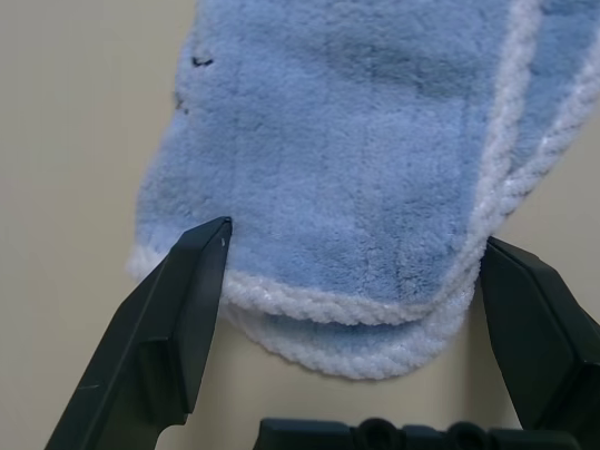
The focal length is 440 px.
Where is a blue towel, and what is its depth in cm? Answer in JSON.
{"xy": [377, 99], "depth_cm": 12.7}
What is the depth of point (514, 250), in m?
0.111
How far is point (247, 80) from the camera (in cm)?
13.1
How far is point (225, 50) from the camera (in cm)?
13.2
